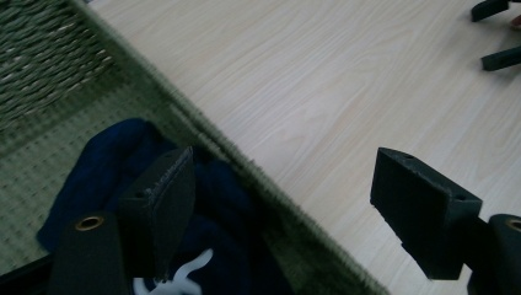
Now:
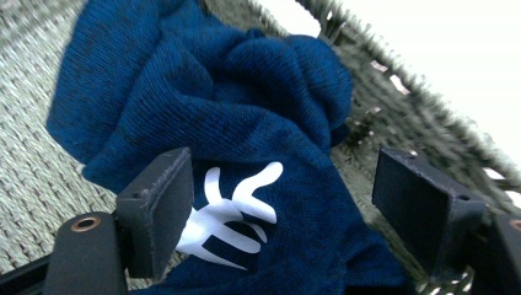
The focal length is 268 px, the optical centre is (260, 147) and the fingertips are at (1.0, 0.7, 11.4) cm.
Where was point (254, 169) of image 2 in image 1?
[191, 256]
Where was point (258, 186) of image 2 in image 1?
[192, 269]
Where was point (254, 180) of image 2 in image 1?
[191, 263]
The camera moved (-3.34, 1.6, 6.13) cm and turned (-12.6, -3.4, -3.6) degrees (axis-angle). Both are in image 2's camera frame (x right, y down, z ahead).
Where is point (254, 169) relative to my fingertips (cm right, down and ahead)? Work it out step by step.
In image 1: (191, 256)
Lens distortion: small
With the camera's turn undone = (191, 256) rotated by (12.6, 3.4, 3.6) degrees = (207, 187)
Disparity in x = 207 − 254 = -47 px
Pixels from centre = 207 − 260 = -53 px
Depth = (focal length × move right − pixels from centre × move ahead) ÷ disparity = (268 × (-3.34) − (-53) × 6.13) ÷ (-47) = (-895.12 − (-324.89)) ÷ (-47) = -570.23 ÷ (-47) = 12.1 cm
Right of the camera = (x − centre x) × depth ÷ focal length = (254 − 260) × 12.1 ÷ 268 = -0.3 cm
Down from the camera = (y − centre y) × depth ÷ focal length = (169 − 147) × 12.1 ÷ 268 = 1.0 cm
From the fingertips = (right, down, depth) − fingertips = (-0.3, 1.0, 12.1) − (1.0, 0.7, 11.4) = (-1.3, 0.3, 0.7) cm
Is that point where the fingertips would close? maybe
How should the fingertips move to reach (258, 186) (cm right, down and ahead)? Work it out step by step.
In image 1: (192, 269)
Lens distortion: small
With the camera's turn undone = (192, 269) rotated by (12.6, 3.4, 3.6) degrees = (208, 199)
Disparity in x = 208 − 258 = -50 px
Pixels from centre = 208 − 260 = -52 px
Depth = (focal length × move right − pixels from centre × move ahead) ÷ disparity = (268 × (-3.34) − (-52) × 6.13) ÷ (-50) = (-895.12 − (-318.76)) ÷ (-50) = -576.36 ÷ (-50) = 11.5 cm
Right of the camera = (x − centre x) × depth ÷ focal length = (258 − 260) × 11.5 ÷ 268 = -0.1 cm
Down from the camera = (y − centre y) × depth ÷ focal length = (186 − 147) × 11.5 ÷ 268 = 1.7 cm
From the fingertips = (right, down, depth) − fingertips = (-0.1, 1.7, 11.5) − (1.0, 0.7, 11.4) = (-1.1, 1.0, 0.1) cm
Is that point where the fingertips would close? yes
